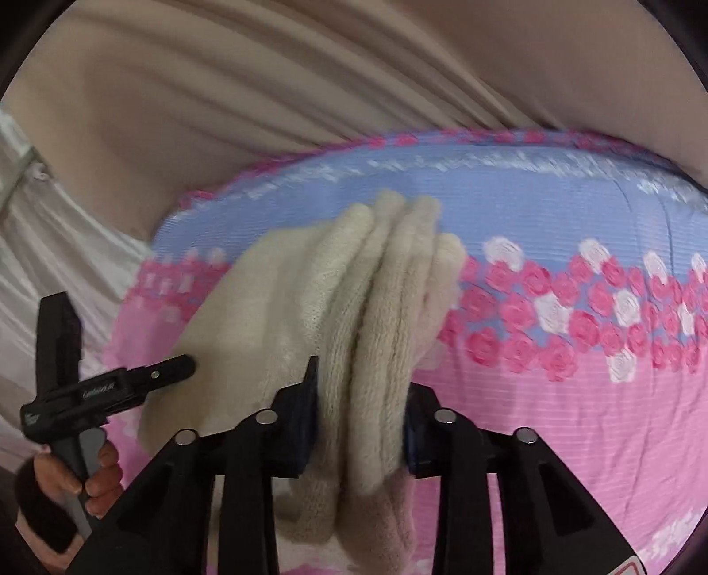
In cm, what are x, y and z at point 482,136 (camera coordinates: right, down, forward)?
(16.2, -20.5, 27.4)

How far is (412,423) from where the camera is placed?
0.270ft

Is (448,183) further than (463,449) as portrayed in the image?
Yes

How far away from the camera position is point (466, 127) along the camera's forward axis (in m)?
0.281

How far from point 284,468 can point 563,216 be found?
0.294 metres

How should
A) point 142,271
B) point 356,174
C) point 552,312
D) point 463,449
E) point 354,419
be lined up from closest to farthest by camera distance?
1. point 463,449
2. point 354,419
3. point 552,312
4. point 356,174
5. point 142,271

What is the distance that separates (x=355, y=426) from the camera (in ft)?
0.301

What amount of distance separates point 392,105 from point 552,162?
0.202m

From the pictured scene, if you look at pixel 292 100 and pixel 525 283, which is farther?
pixel 292 100

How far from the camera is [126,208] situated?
393mm

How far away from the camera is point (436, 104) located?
0.258 meters

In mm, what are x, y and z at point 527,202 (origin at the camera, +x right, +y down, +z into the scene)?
(173, -96, 224)

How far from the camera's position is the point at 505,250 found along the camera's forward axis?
21.5cm

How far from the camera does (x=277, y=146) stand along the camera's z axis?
1.075 feet

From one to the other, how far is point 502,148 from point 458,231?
14.3cm

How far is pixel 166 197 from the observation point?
42.6 cm

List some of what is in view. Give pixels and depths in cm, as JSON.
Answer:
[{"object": "beige curtain", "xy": [310, 89], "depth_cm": 24.4}]

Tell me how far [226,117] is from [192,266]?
0.248 metres
